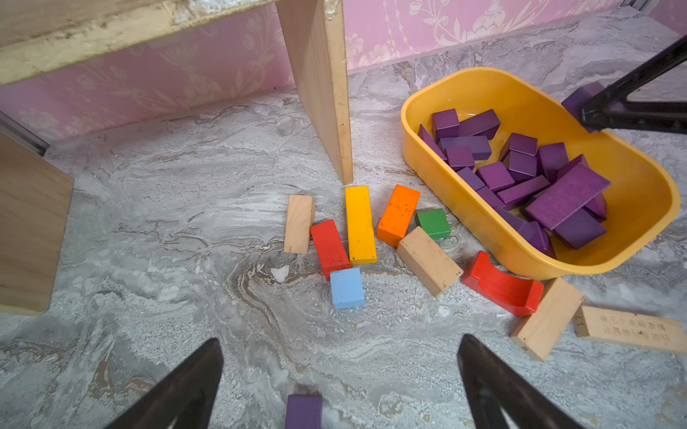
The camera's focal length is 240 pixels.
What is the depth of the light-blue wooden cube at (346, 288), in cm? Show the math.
True size ≈ 3.0 cm
Edge pixels: (331, 291), (362, 286)
Apparent size = sqrt((362 - 331)^2 + (291 - 286)^2) = 31 px
Distance from the camera = focal length * true size / apparent size = 240 * 3.0 / 31 = 23.2 cm
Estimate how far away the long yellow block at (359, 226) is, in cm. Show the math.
True size ≈ 9.1 cm
Edge pixels: (355, 186), (363, 263)
Apparent size = sqrt((363 - 355)^2 + (263 - 186)^2) = 77 px
Distance from the camera = focal length * true size / apparent size = 240 * 9.1 / 77 = 28.4 cm
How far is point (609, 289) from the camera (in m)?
0.238
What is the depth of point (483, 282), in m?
0.236
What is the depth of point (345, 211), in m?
0.306
